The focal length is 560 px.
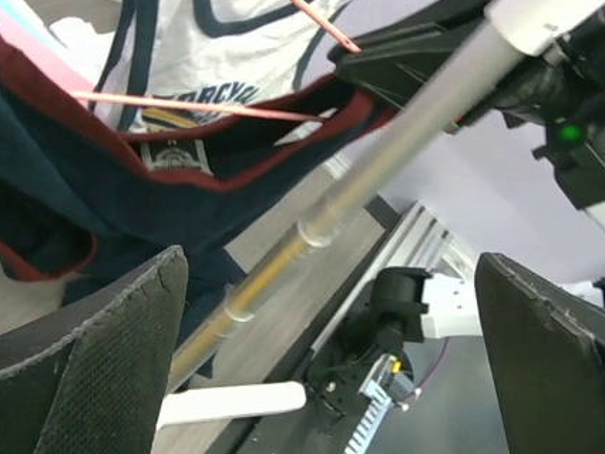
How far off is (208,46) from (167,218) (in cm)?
18.1

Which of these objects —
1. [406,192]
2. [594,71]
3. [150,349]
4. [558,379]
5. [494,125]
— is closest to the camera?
[558,379]

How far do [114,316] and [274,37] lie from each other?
49.4 centimetres

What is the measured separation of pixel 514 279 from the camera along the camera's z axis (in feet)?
0.39

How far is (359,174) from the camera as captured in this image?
279mm

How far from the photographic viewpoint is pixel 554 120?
39.2cm

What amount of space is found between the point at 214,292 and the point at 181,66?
0.25m

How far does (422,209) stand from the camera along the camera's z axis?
3.154ft

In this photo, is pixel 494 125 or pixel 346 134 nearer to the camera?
pixel 346 134

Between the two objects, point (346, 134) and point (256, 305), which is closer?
point (346, 134)

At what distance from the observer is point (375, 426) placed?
707 mm

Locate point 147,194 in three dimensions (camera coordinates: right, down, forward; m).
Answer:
(-0.099, -0.021, 0.366)

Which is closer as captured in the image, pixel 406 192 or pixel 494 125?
pixel 494 125

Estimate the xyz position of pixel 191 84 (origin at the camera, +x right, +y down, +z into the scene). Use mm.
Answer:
(-103, -133, 522)

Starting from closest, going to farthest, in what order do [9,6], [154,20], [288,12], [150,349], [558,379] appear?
[558,379] < [150,349] < [154,20] < [288,12] < [9,6]

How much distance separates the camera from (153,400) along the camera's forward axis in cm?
12.9

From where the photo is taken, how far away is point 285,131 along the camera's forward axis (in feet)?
1.16

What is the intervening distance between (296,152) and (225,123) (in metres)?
0.05

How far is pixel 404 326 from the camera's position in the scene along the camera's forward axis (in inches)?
25.14

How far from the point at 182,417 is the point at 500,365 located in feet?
1.66

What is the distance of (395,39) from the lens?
12.52 inches

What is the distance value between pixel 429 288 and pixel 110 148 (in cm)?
42.1

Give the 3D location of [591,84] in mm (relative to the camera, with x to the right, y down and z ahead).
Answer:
(199, -98, 363)
